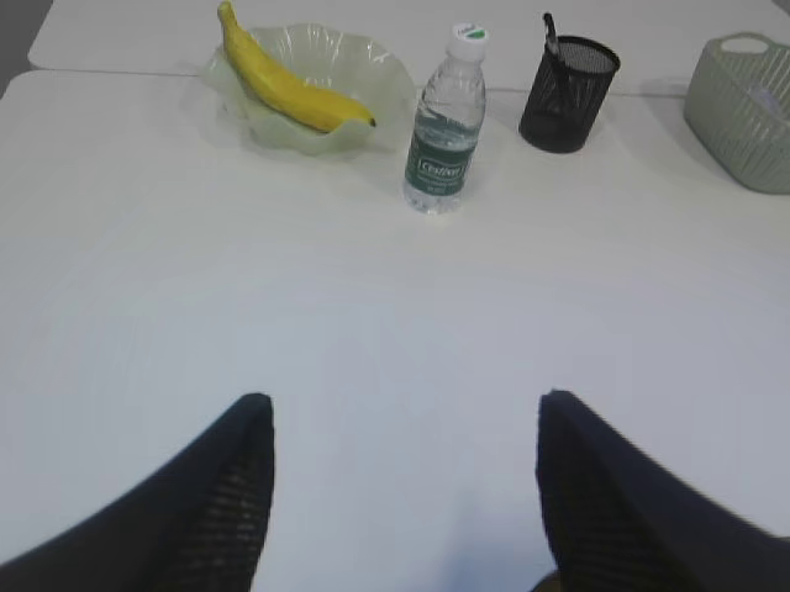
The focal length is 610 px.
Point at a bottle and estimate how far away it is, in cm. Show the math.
Position in the image: (451, 110)
Opposite edges: (423, 212), (474, 25)
Apparent span = √((474 - 423)² + (212 - 25)²) = 194 px
Physical span ≈ 17.2 cm
Distance = focal length · physical span / apparent span = 610 · 17.2 / 194 = 54.1 cm
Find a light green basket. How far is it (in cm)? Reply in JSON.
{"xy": [738, 91], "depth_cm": 68.0}
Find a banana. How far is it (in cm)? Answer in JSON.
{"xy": [322, 110], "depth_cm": 62.7}
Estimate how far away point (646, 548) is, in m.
0.07
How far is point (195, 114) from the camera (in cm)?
64.9
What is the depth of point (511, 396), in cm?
45.7
